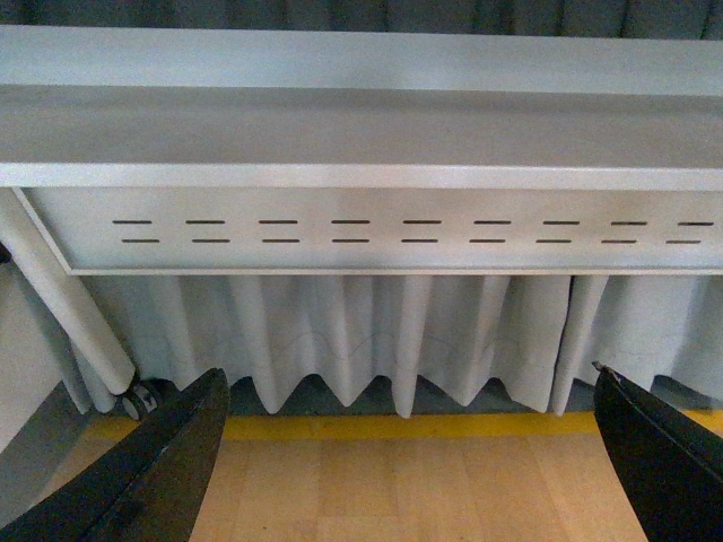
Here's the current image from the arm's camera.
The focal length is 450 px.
Relative to the camera, the round grey table leg near (62, 305) sits at a depth of 0.574 metres.
The small castor near (142, 399) appears at a camera distance of 0.709 metres.
Of the point at (508, 25) and the point at (659, 405), the more distant from the viewpoint is the point at (508, 25).
The distance from the camera to the point at (502, 480) is 0.710 metres.
Looking at the point at (446, 372) and the point at (339, 94), the one further back is the point at (446, 372).
Of the two, the point at (311, 331) and the point at (517, 106), the farther is the point at (311, 331).
